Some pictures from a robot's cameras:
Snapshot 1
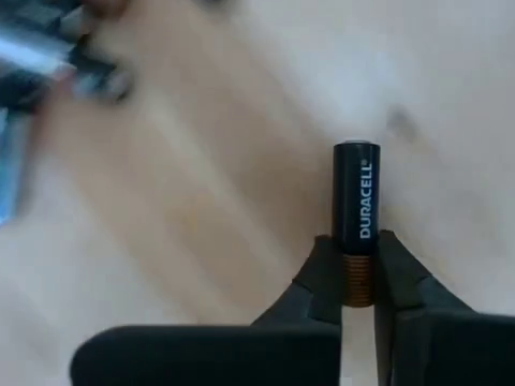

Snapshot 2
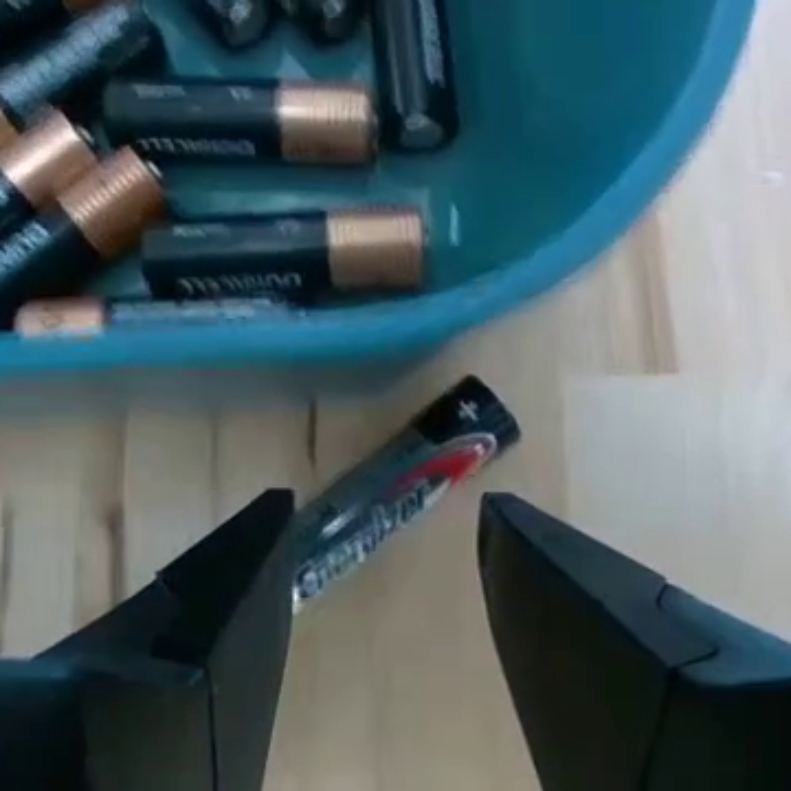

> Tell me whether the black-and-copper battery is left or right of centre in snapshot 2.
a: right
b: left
b
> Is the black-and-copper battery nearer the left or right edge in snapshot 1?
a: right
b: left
a
